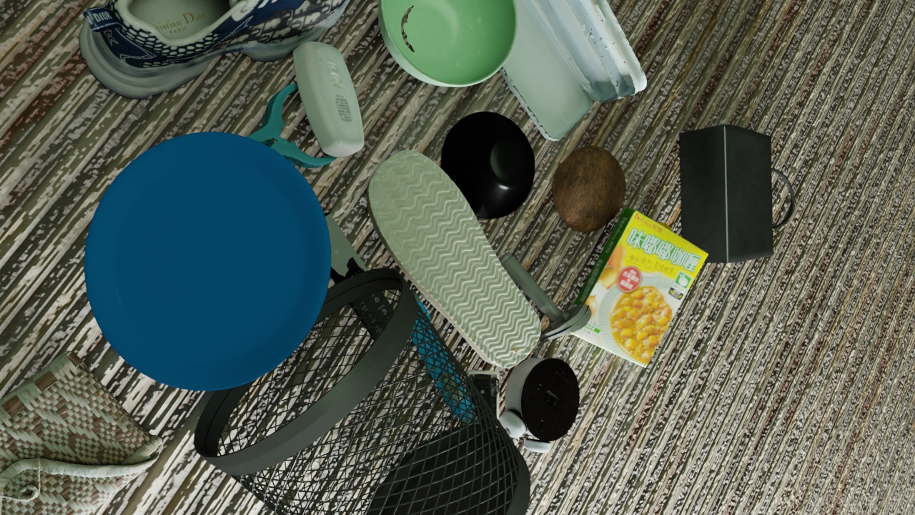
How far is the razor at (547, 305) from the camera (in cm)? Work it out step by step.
Opposite edges: (508, 252), (553, 338)
Actual span parallel to the image plane ≈ 11.2 cm
Span in pixels = sqrt((553 - 508)^2 + (338 - 252)^2) = 97 px
Focal length ≈ 660 px
Depth = focal length * actual span / span in pixels = 660 * 11.2 / 97 = 76.2 cm
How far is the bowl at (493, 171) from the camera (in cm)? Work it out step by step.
Opposite edges: (487, 111), (487, 219)
Actual span parallel to the image plane ≈ 12.1 cm
Span in pixels = 219 - 111 = 108 px
Depth = focal length * actual span / span in pixels = 660 * 12.1 / 108 = 73.9 cm
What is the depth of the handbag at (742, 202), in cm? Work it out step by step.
Opposite edges: (732, 125), (732, 263)
Actual span parallel to the image plane ≈ 19.0 cm
Span in pixels = 263 - 125 = 138 px
Depth = focal length * actual span / span in pixels = 660 * 19.0 / 138 = 90.9 cm
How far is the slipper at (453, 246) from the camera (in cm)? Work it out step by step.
Opposite edges: (385, 161), (519, 363)
Actual span parallel to the image plane ≈ 26.4 cm
Span in pixels = sqrt((519 - 385)^2 + (363 - 161)^2) = 242 px
Depth = focal length * actual span / span in pixels = 660 * 26.4 / 242 = 72.0 cm
